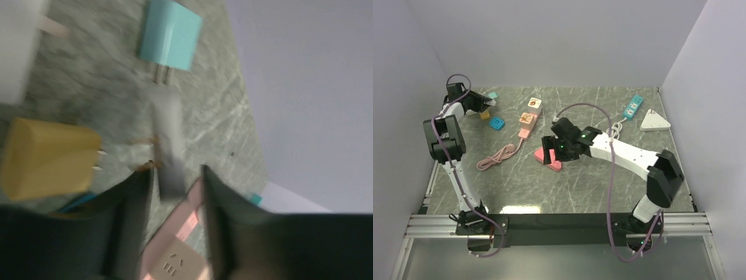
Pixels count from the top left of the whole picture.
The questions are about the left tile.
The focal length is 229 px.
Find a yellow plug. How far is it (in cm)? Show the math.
Position in the image: (46, 157)
Edges: (45, 196), (55, 122)
Apparent size = √((55 - 45)² + (196 - 122)²) = 75 px
Real size ≈ 4.3 cm
Distance from the camera = focal length × real size / apparent size = 229 × 4.3 / 75 = 13.1 cm
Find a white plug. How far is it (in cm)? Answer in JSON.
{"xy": [166, 140], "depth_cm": 12.9}
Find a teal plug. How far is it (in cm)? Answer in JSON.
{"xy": [171, 38], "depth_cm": 16.2}
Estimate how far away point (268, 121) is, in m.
0.444
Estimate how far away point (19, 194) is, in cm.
11.8
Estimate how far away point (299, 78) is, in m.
0.286
